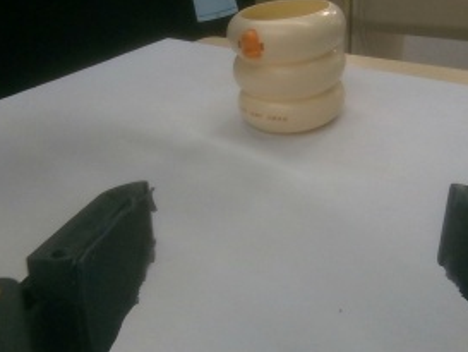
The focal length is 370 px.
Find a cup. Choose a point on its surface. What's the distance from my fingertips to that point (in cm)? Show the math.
Where the fingertips would meet: at (291, 198), depth ≈ 11.2 cm
Cup: at (285, 35), depth ≈ 28.8 cm
Ahead = object depth - fingertip depth = 28.8 - 11.2 = 17.6 cm
Right of the fingertips ≈ 1.0 cm
Down from the fingertips ≈ -11.6 cm
Total distance = √(ahead² + right² + down²) = √(17.6² + 1.0² + (-11.6)²) = 21.1 cm
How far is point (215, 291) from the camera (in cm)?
20.9
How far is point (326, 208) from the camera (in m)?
0.254
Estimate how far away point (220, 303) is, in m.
0.202
